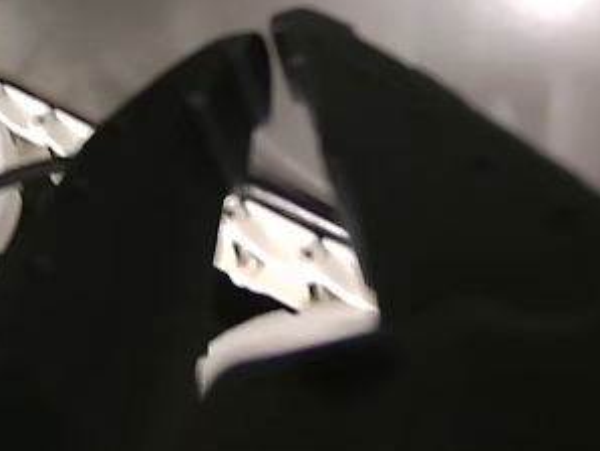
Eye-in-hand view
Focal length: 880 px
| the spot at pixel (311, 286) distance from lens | 23 centimetres |
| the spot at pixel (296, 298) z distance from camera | 24 centimetres |
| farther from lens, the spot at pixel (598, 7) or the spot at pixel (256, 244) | the spot at pixel (256, 244) |
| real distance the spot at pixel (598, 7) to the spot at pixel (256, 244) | 13 centimetres |
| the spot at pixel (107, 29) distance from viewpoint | 22 centimetres |
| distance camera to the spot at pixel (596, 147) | 15 centimetres |
